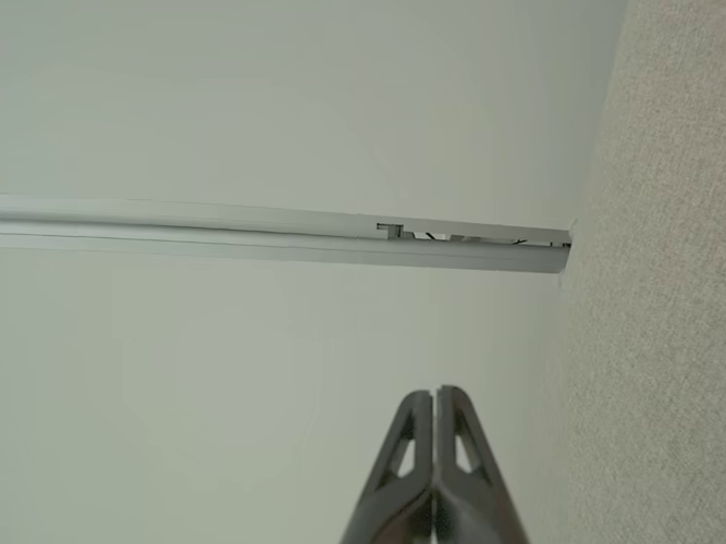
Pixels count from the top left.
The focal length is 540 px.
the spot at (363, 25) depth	21.8 inches
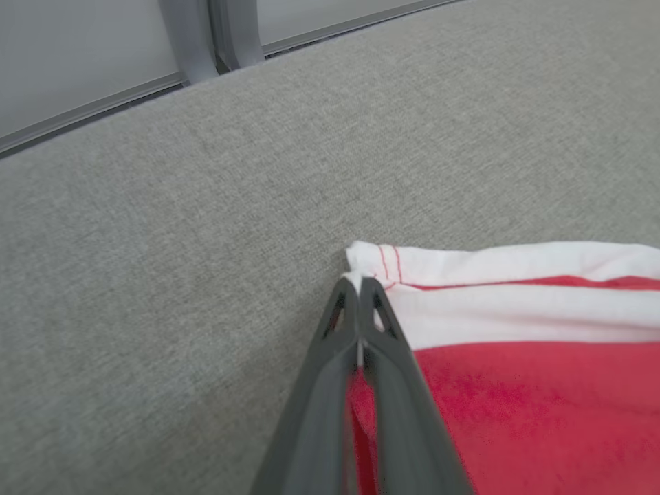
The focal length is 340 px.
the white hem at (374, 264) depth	4.5 inches
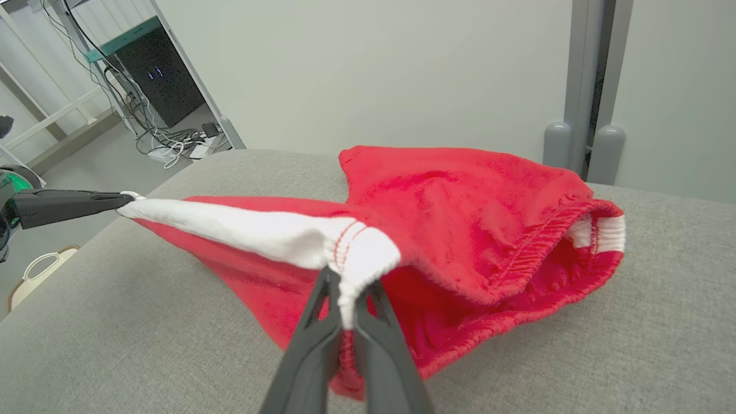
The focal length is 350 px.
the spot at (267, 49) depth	32.8 inches
